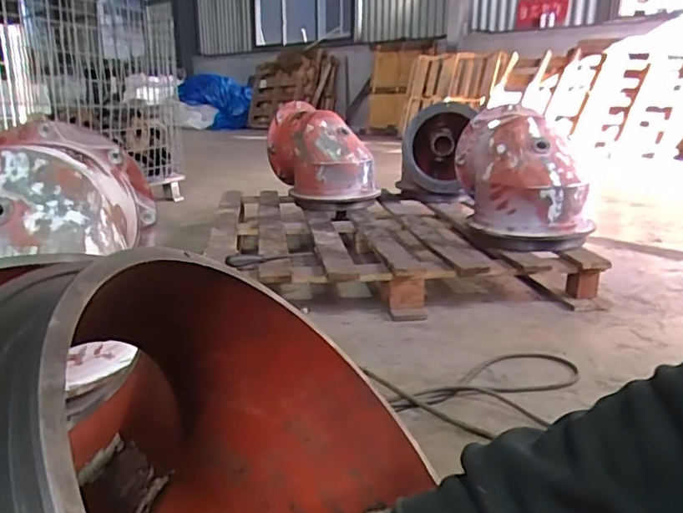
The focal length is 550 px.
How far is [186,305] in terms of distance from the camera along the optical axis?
0.387m

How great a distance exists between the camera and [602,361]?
1160 mm

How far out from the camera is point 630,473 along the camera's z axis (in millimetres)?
282

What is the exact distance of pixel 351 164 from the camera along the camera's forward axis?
192.0 centimetres

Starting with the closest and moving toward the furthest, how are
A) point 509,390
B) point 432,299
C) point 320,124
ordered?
point 509,390, point 432,299, point 320,124

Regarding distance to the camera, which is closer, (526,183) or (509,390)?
(509,390)

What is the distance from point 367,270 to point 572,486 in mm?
1093

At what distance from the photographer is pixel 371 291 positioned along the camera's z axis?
58.73 inches

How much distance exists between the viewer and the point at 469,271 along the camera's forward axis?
4.416ft

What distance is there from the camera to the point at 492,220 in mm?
1479

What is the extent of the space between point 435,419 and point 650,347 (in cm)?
60.6

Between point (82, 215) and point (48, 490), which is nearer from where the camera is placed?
point (48, 490)

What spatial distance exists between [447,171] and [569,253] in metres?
0.758

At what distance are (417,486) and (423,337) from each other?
84.9 cm

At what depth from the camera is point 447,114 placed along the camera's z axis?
190.8 cm

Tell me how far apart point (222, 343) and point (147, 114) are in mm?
2422

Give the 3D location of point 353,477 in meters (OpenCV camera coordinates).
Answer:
(0.010, 0.181, 0.452)

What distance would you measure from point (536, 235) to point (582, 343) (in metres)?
0.322

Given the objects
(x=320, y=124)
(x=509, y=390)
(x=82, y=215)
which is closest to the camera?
(x=82, y=215)

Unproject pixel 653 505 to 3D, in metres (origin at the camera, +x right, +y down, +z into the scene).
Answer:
(0.155, 0.124, 0.274)

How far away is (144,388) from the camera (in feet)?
1.632

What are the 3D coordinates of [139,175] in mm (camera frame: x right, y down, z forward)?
(-375, -149, 1023)

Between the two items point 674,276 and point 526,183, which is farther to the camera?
point 674,276
